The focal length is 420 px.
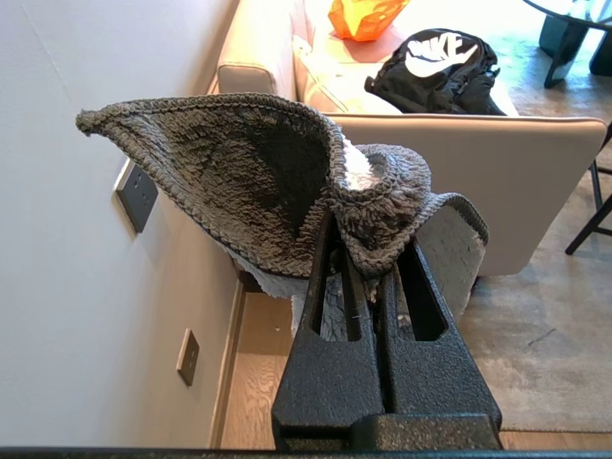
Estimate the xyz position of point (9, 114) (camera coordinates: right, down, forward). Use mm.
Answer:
(-240, -93, 349)

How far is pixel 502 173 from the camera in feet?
2.927

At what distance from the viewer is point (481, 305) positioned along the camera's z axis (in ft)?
4.208

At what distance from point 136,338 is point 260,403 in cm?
61.9

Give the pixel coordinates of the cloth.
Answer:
(250, 179)

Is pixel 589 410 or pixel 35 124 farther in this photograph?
pixel 589 410

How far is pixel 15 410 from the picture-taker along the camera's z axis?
14.08 inches

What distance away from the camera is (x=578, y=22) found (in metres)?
1.733

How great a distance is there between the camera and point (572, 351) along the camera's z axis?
46.17 inches

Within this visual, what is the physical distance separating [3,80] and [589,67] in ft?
9.178

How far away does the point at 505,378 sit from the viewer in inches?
44.48

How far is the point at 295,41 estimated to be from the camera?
1.074 meters

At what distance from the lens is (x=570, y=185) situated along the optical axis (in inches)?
35.75

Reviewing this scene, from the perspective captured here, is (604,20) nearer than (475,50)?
No

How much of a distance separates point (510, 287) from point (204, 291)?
975 mm

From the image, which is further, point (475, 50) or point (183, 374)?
point (475, 50)

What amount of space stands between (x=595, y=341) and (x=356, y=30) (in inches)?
50.84

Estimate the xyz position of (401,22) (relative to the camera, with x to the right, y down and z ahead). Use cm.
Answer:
(39.5, -85.4, 170.8)
